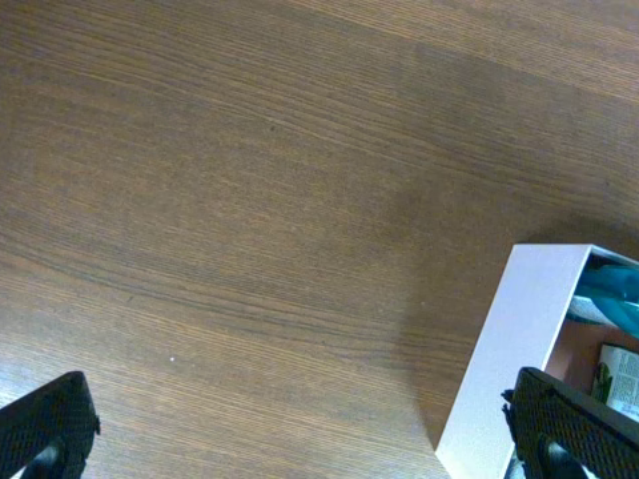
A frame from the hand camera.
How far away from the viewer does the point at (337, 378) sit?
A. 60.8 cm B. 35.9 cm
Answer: B
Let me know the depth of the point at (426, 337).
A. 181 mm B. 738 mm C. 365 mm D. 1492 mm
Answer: C
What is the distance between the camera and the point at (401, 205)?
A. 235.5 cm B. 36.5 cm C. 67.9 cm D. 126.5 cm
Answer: B
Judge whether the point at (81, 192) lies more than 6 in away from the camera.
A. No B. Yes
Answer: B
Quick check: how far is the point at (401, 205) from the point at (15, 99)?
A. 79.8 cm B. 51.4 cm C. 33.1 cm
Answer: C
